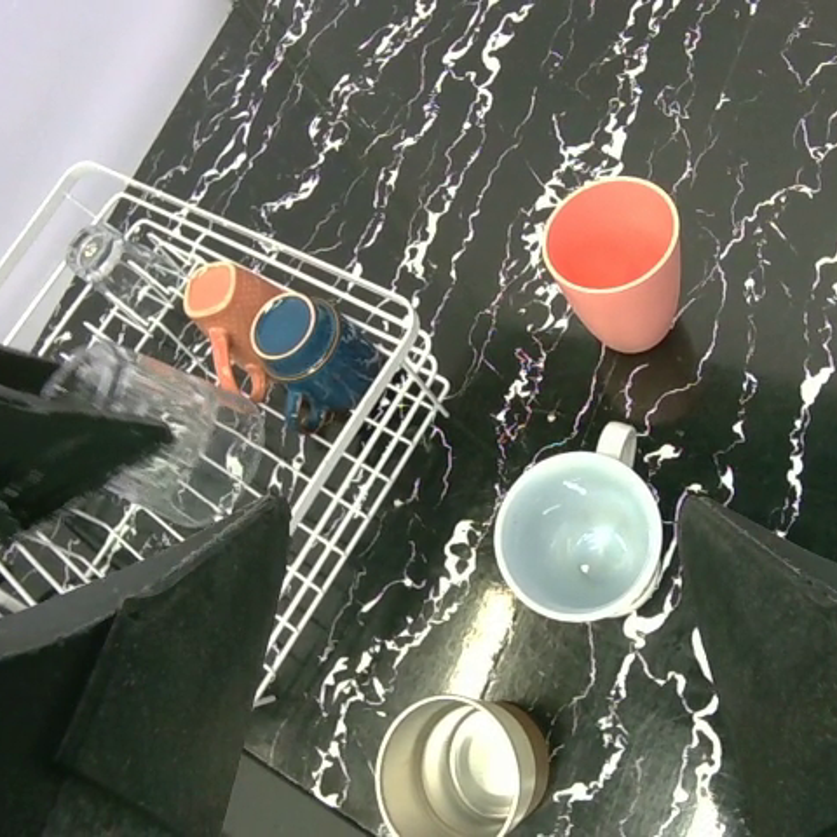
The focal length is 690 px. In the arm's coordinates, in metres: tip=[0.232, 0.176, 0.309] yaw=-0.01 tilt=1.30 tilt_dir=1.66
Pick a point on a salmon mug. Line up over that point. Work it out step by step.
Salmon mug: at (612, 234)
Going straight down, the gripper lands at: (659, 647)
Error right in the picture: about 0.008 m (as if seen from straight overhead; perspective puts the point's pixel left of the landing spot)
Error up in the picture: about 0.239 m
Picture right, in the arm's axes = (cos(yaw), sin(yaw)) = (cos(-0.01), sin(-0.01)) = (1.000, -0.010)
Picture up, in the arm's axes = (-sin(yaw), cos(yaw)) = (0.010, 1.000)
Move = error right * picture right + error up * picture up = 0.008 * (1.000, -0.010) + 0.239 * (0.010, 1.000) = (0.010, 0.239) m
Target = tip + move = (0.232, 0.176) + (0.010, 0.239) = (0.242, 0.415) m
Length of the move = sqrt(0.010^2 + 0.239^2) = 0.239 m
Lined up before the move (within 0.02 m)? 0.239 >= 0.02, so no
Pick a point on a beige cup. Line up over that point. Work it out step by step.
Beige cup: at (461, 771)
Going straight down, the gripper lands at: (659, 647)
Error right in the picture: about -0.120 m
Error up in the picture: about -0.066 m
Picture right, in the arm's axes = (cos(yaw), sin(yaw)) = (cos(-0.01), sin(-0.01)) = (1.000, -0.010)
Picture up, in the arm's axes = (-sin(yaw), cos(yaw)) = (0.010, 1.000)
Move = error right * picture right + error up * picture up = -0.120 * (1.000, -0.010) + (-0.066) * (0.010, 1.000) = (-0.121, -0.065) m
Target = tip + move = (0.232, 0.176) + (-0.121, -0.065) = (0.111, 0.111) m
Length of the move = sqrt((-0.121)^2 + (-0.065)^2) = 0.137 m
Lined up before the move (within 0.02 m)? 0.137 >= 0.02, so no
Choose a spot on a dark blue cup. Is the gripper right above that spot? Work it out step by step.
Dark blue cup: at (311, 347)
Going straight down, the gripper lands at: (659, 647)
Error right in the picture: about -0.188 m
Error up in the picture: about 0.183 m
Picture right, in the arm's axes = (cos(yaw), sin(yaw)) = (cos(-0.01), sin(-0.01)) = (1.000, -0.010)
Picture up, in the arm's axes = (-sin(yaw), cos(yaw)) = (0.010, 1.000)
Move = error right * picture right + error up * picture up = -0.188 * (1.000, -0.010) + 0.183 * (0.010, 1.000) = (-0.186, 0.185) m
Target = tip + move = (0.232, 0.176) + (-0.186, 0.185) = (0.046, 0.361) m
Length of the move = sqrt((-0.186)^2 + 0.185^2) = 0.262 m
Lined up (within 0.02 m)? 0.262 >= 0.02, so no
